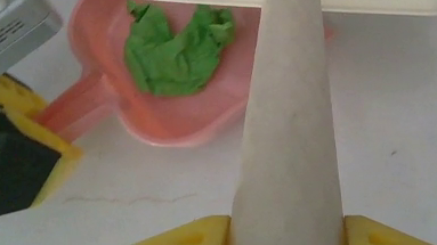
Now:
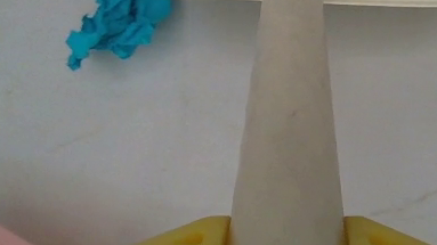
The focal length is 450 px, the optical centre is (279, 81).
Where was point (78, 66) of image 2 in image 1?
out of view
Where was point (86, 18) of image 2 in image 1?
out of view
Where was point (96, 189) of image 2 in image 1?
out of view
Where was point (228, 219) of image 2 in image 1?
on the gripper
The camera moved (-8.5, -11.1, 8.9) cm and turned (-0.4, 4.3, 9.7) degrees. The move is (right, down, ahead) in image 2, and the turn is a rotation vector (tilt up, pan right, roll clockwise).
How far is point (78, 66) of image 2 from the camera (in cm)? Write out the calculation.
In image 1: out of view, so can't triangulate
Estimated depth ≈ 22.5 cm
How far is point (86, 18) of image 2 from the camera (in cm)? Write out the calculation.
In image 1: out of view, so can't triangulate
Estimated depth ≈ 22.5 cm
